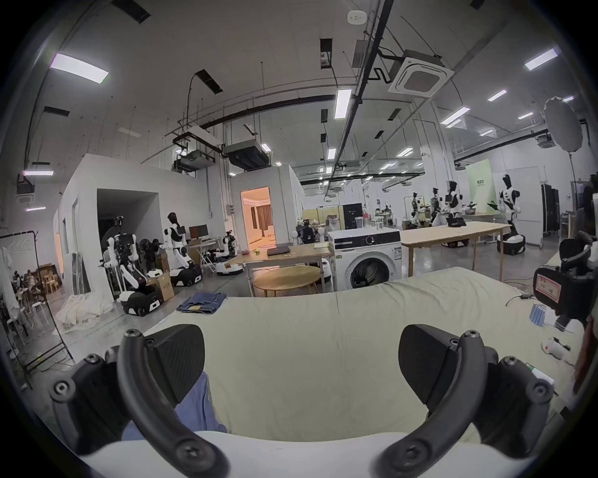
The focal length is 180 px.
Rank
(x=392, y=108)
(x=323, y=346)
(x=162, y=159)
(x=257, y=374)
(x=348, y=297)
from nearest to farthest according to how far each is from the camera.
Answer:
1. (x=257, y=374)
2. (x=323, y=346)
3. (x=348, y=297)
4. (x=162, y=159)
5. (x=392, y=108)

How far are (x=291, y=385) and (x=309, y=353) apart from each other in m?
0.148

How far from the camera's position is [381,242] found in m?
1.329

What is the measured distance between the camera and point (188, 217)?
479.2 cm

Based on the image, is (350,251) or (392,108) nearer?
(350,251)

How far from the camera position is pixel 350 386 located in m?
0.359

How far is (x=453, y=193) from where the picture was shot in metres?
2.991

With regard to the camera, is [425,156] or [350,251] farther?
[425,156]

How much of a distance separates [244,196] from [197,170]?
206.8cm

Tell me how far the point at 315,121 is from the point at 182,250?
274.55 inches

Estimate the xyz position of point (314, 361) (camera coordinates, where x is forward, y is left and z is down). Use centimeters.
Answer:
(48.6, -4.9, 39.5)

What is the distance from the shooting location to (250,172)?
615.0cm

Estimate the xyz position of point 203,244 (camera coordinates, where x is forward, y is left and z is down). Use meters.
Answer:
(4.150, 2.464, 0.133)

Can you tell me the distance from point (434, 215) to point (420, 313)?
17.012 ft

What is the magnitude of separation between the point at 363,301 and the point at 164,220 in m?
5.034

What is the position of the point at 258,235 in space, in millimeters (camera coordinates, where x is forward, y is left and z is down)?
(6621, 1552, -148)

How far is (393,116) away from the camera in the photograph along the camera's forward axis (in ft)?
19.076

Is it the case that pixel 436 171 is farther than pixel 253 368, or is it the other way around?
pixel 436 171

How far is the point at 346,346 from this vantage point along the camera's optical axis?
0.535 metres

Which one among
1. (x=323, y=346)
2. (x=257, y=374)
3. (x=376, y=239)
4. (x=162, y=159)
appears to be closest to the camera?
(x=257, y=374)

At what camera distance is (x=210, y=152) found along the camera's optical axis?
5.037 meters

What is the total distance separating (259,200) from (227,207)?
125.0cm

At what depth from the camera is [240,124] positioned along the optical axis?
578.9cm
